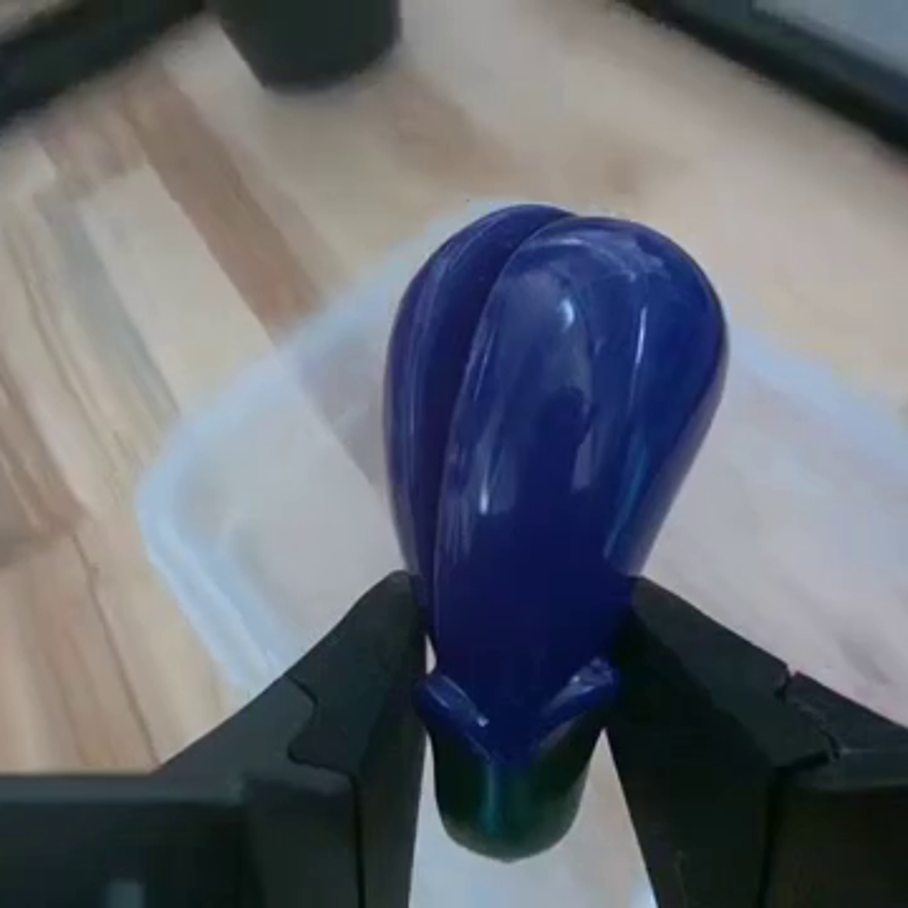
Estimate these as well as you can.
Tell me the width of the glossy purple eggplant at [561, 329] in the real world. 28 millimeters
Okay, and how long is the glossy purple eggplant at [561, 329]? 56 millimeters
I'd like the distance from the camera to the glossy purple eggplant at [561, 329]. 80 millimeters
